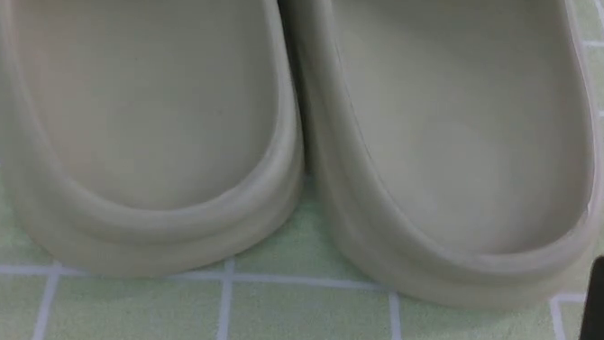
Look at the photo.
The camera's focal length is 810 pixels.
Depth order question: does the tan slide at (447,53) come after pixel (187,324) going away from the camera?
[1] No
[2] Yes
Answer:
2
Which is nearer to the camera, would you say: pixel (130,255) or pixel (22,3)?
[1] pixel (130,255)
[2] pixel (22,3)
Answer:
1
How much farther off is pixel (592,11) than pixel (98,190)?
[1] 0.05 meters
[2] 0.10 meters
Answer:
2
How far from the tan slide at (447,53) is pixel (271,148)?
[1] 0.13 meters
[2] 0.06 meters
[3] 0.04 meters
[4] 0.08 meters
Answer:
4
